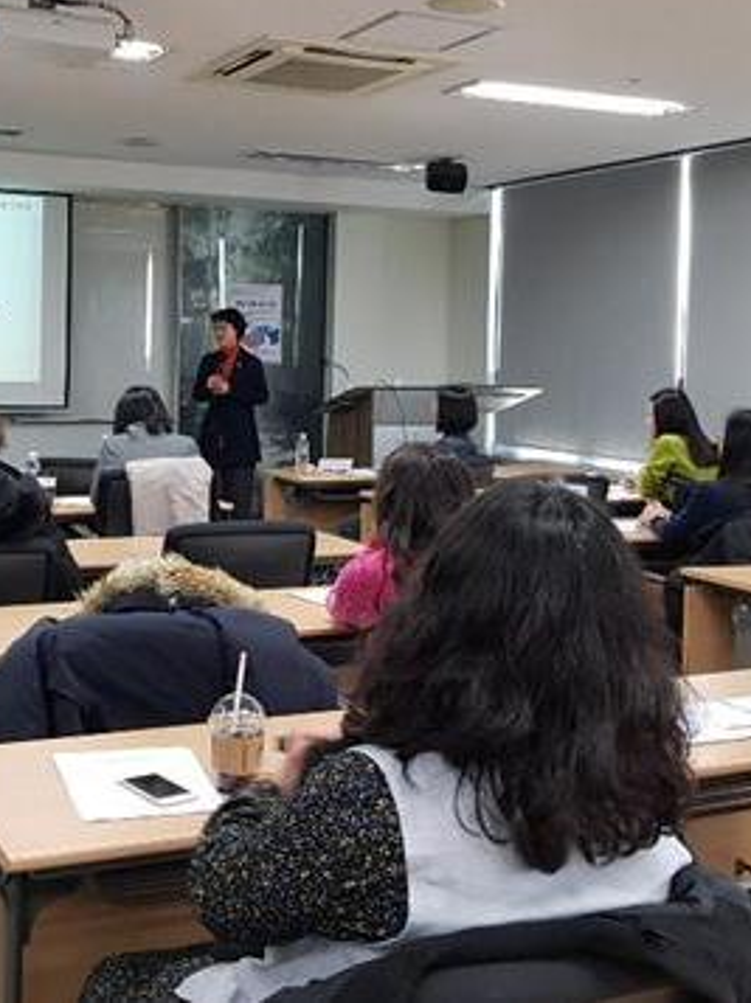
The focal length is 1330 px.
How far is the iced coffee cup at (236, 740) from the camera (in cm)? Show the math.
Endpoints: (232, 691), (231, 790)
Actual size ≈ 15.7 cm
Apparent size = √((232 − 231)² + (790 − 691)²) = 99 px
Distance = focal length × actual size ÷ apparent size = 1330 × 15.7 ÷ 99 = 210.9 cm
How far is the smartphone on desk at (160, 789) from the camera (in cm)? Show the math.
Endpoints: (120, 782), (191, 793)
Actual size ≈ 11.2 cm
Apparent size = √((191 − 120)² + (793 − 782)²) = 72 px
Distance = focal length × actual size ÷ apparent size = 1330 × 11.2 ÷ 72 = 206.9 cm
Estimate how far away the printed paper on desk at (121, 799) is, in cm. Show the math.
Endpoints: (64, 789), (212, 780)
Actual size ≈ 23.8 cm
Apparent size = √((212 − 64)² + (789 − 780)²) = 148 px
Distance = focal length × actual size ÷ apparent size = 1330 × 23.8 ÷ 148 = 213.9 cm
